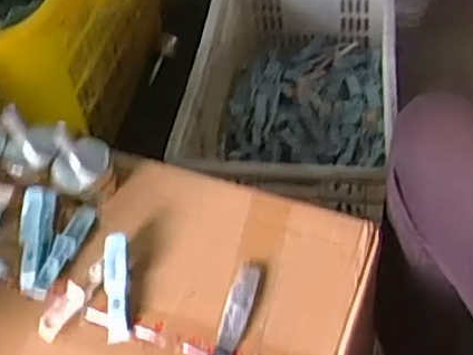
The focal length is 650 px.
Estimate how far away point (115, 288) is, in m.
0.645
